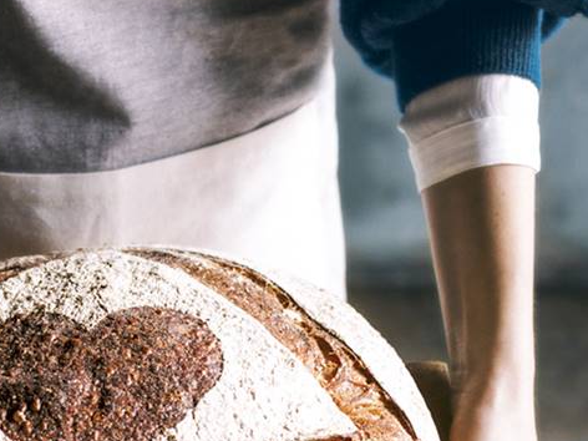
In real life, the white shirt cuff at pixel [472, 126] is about 8.1 cm long.
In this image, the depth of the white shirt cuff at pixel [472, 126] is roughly 107.6 cm.
